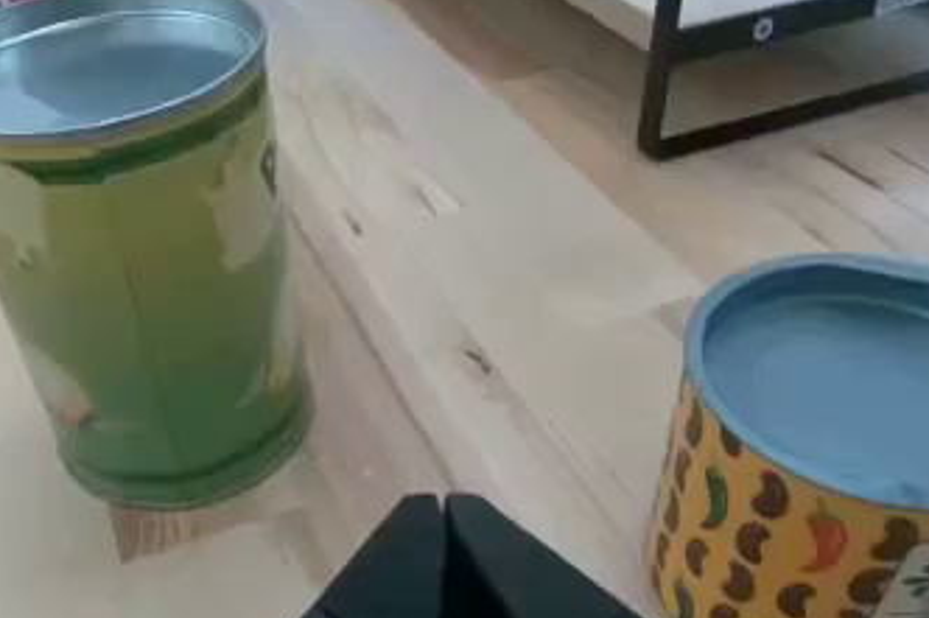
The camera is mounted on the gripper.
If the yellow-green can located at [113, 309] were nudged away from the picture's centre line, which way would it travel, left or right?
left

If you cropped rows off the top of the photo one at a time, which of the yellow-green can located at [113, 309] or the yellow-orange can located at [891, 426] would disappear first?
the yellow-green can

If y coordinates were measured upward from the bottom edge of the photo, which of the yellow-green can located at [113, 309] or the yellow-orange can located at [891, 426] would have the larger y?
the yellow-green can

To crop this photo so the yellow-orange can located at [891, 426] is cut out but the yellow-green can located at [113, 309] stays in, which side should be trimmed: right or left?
right

